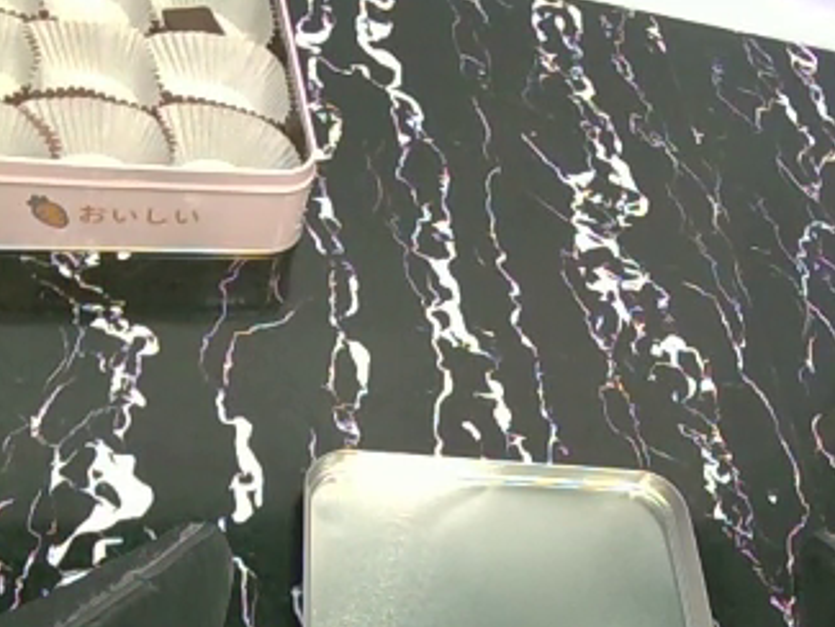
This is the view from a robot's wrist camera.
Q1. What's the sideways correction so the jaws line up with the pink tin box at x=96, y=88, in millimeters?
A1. left: 212 mm

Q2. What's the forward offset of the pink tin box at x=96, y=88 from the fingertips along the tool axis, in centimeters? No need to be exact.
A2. 36 cm

